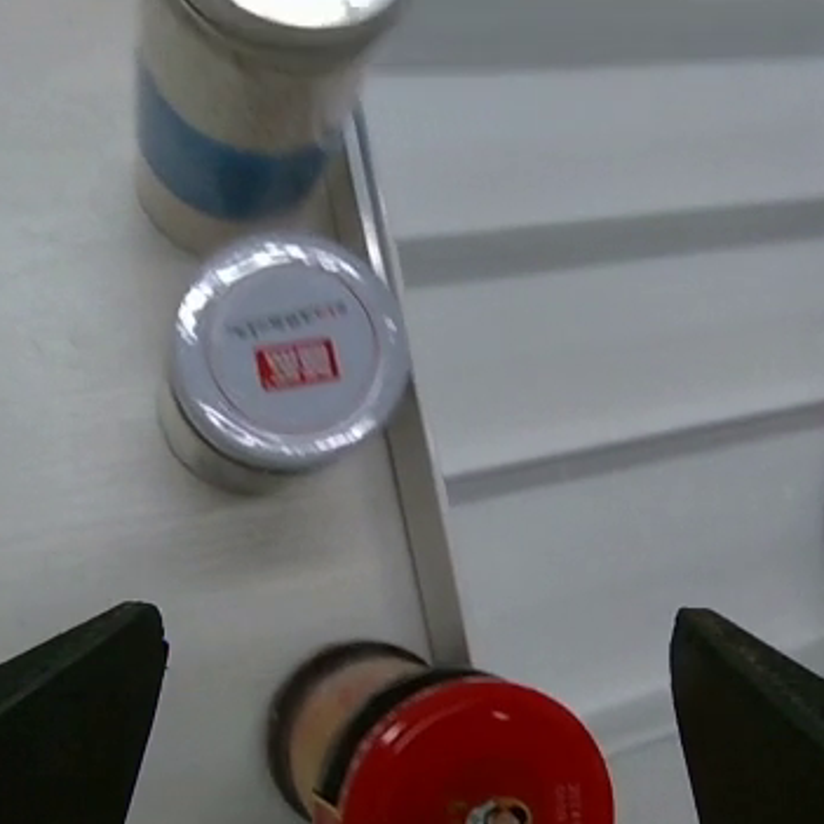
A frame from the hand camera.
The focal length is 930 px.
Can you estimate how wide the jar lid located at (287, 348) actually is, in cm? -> My estimate is 6.1 cm.
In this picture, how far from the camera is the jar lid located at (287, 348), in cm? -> Estimated at 23.6 cm.
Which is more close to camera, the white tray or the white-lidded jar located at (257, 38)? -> Pretty sure it's the white-lidded jar.
